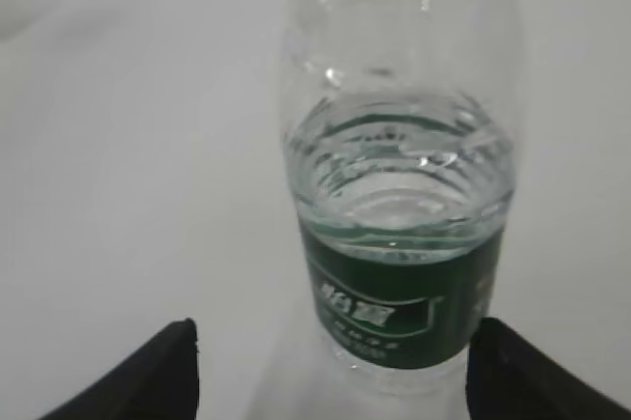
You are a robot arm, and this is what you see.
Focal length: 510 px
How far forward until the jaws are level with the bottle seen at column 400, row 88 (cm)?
20.9cm.

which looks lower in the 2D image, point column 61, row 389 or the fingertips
Point column 61, row 389.

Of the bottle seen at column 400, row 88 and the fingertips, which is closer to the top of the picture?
The bottle seen at column 400, row 88.

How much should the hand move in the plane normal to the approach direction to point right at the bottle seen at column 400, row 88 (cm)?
Right by 4.6cm / up by 2.5cm.

